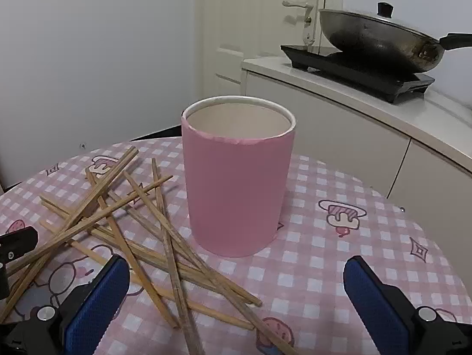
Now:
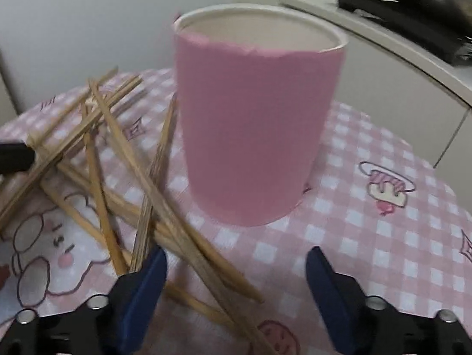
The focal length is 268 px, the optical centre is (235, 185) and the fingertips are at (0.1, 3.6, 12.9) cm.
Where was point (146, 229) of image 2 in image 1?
[175, 270]
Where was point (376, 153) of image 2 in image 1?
[332, 192]
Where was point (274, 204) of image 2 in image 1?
[258, 240]
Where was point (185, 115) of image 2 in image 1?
[189, 185]
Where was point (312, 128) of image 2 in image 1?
[278, 183]
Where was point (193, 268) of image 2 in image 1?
[208, 288]
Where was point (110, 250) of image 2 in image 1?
[144, 286]
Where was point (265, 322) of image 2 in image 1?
[264, 319]
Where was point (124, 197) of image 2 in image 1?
[143, 245]
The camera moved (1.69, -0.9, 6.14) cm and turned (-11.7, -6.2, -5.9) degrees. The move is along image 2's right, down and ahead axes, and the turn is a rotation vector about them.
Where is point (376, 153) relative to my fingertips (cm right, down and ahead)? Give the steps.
Same point in image 1: (332, 192)
Lens distortion: too large to triangulate
Depth by eye ≈ 21.2 cm
Right of the camera ≈ 12.5 cm
Down from the camera ≈ -2.8 cm
Offset = (right, down, depth) - fingertips = (12.5, -2.8, 21.2) - (0.1, 3.6, 12.9) = (12.4, -6.4, 8.3) cm
Would the fingertips close on that exact spot? no
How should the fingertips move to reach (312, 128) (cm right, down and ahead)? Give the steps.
Same point in image 1: (278, 183)
Lens distortion: small
With the camera's turn undone = (278, 183) rotated by (11.7, 6.2, 5.9) degrees = (313, 133)
Shift in y = 133 - 128 = 5 px, too small to triangulate
Depth by eye ≈ 11.4 cm
Right of the camera ≈ 3.5 cm
Down from the camera ≈ -2.5 cm
Offset = (right, down, depth) - fingertips = (3.5, -2.5, 11.4) - (0.1, 3.6, 12.9) = (3.4, -6.1, -1.5) cm
Would the fingertips close on that exact spot? no
